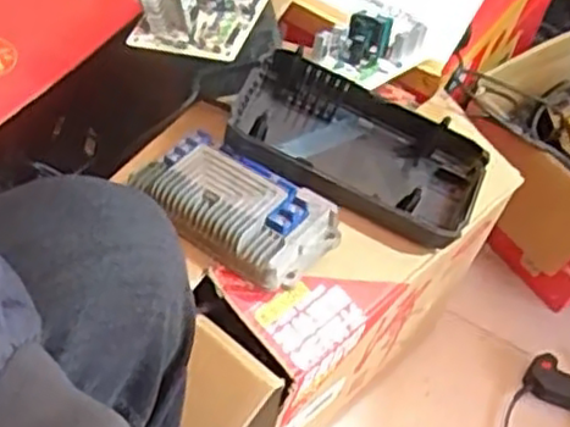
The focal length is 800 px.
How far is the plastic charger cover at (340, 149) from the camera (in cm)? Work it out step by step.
Endpoints: (240, 90), (474, 206)
True size ≈ 23.3 cm
Size in pixels = √((474 − 240)² + (206 − 90)²) = 261 px
Depth = focal length × true size / size in pixels = 800 × 23.3 / 261 = 71.4 cm
